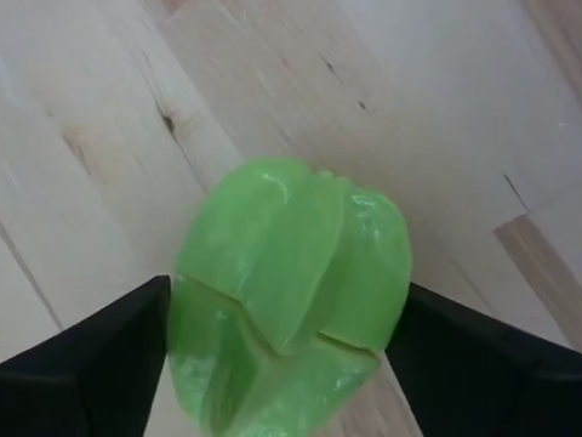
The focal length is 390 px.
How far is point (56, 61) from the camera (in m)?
0.125
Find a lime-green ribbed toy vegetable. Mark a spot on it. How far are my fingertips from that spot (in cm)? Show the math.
Where the fingertips would meet: pixel (269, 291), depth: about 11.0 cm
Lime-green ribbed toy vegetable: pixel (290, 295), depth: about 8.6 cm
Ahead = object depth - fingertip depth = 8.6 - 11.0 = -2.4 cm
Right of the fingertips: about 0.2 cm
Down from the fingertips: about -0.3 cm
Straight-line distance = sqrt(ahead^2 + right^2 + down^2) = sqrt((-2.4)^2 + 0.2^2 + (-0.3)^2) = 2.4 cm
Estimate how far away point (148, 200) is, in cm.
12.3
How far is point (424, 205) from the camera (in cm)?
10.2
